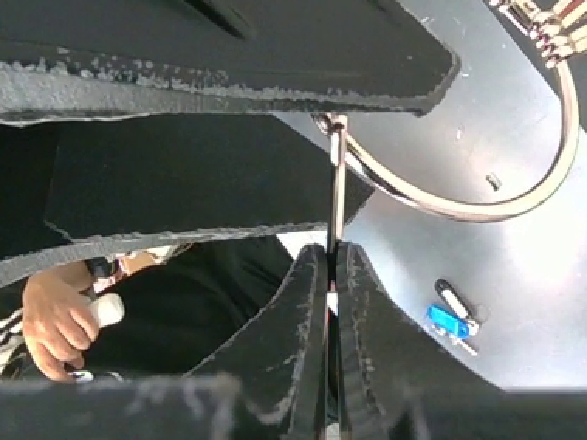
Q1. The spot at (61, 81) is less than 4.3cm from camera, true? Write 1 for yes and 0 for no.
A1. 0

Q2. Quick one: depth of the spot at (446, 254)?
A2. Roughly 60.2cm.

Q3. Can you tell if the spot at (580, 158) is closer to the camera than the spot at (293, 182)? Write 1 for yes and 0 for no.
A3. 0

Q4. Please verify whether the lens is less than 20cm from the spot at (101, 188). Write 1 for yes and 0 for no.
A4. 1

